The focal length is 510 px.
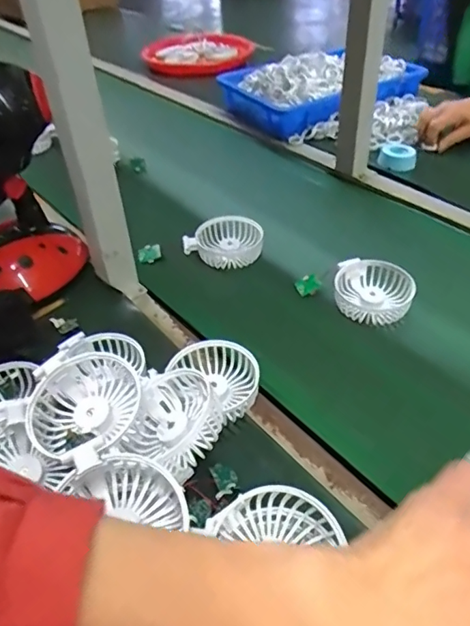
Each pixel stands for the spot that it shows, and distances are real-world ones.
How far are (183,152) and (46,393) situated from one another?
23.92 inches

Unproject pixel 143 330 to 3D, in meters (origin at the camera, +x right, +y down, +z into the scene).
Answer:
(-0.104, 0.020, 0.580)

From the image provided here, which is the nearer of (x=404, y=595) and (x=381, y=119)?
(x=404, y=595)

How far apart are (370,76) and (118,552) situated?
71.4 cm

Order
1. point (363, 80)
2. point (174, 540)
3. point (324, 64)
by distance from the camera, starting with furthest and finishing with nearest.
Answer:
point (324, 64) > point (363, 80) > point (174, 540)

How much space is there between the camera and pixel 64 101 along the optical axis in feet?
1.522

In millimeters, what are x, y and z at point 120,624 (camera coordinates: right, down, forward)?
(-44, 121, 198)

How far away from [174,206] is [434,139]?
466 mm

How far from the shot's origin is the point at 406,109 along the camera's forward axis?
949mm

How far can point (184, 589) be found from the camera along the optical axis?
0.679 feet

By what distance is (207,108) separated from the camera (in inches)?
38.00

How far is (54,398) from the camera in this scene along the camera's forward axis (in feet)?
1.376

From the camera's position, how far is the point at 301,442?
0.472 metres

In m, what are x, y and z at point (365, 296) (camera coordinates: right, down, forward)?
(0.154, -0.019, 0.598)

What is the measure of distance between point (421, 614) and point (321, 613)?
40 millimetres

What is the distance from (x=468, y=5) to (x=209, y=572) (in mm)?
2180

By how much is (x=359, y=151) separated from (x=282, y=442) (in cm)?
52.4

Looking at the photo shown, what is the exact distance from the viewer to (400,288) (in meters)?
0.589

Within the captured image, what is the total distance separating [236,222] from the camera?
0.693 m

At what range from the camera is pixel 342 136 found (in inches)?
31.60

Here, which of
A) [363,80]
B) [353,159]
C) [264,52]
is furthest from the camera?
[264,52]

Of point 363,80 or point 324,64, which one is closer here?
point 363,80

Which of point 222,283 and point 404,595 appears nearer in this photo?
point 404,595
